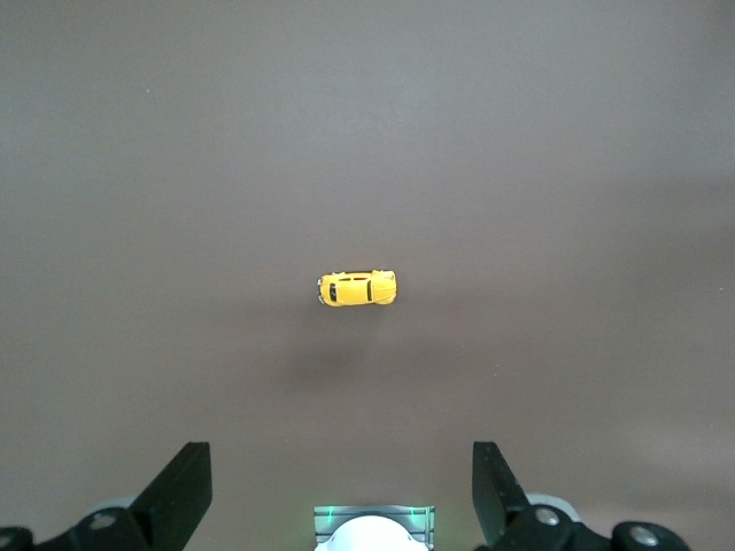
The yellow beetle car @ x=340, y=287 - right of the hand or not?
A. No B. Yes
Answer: A.
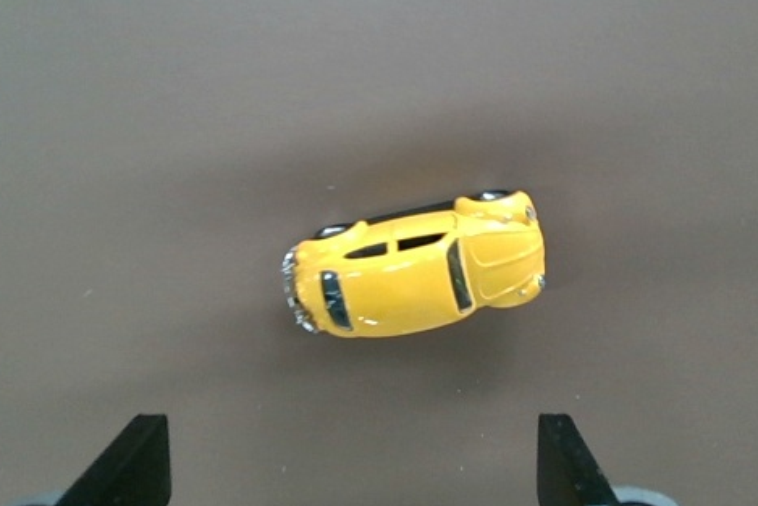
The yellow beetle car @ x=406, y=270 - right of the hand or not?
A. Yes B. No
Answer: A.
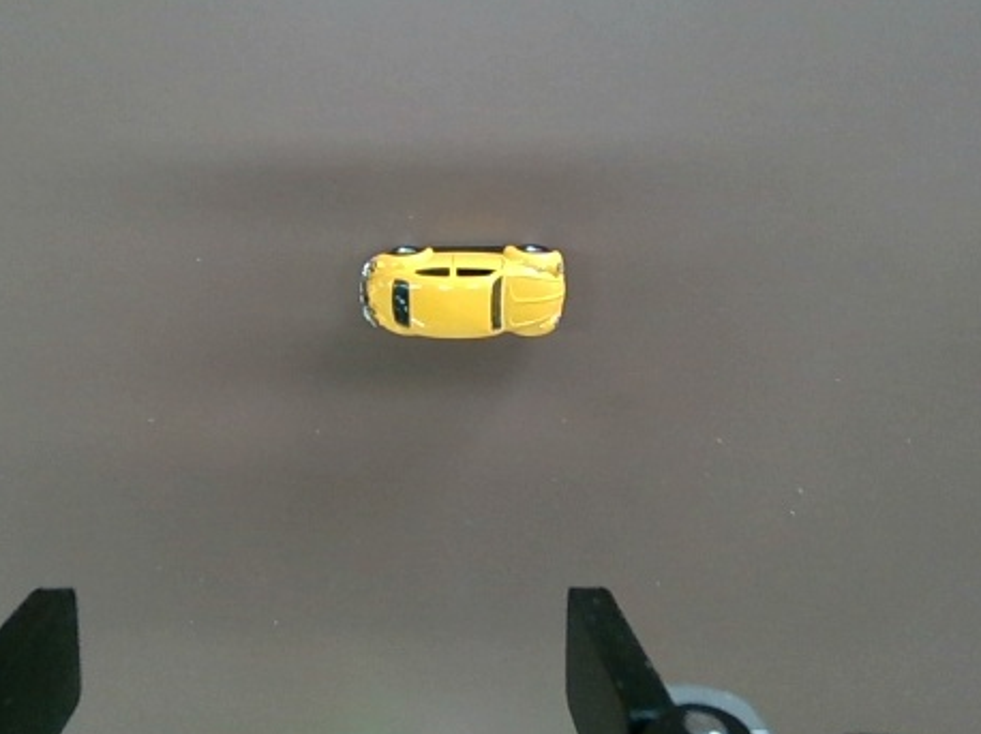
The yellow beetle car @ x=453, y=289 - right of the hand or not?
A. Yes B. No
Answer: A.
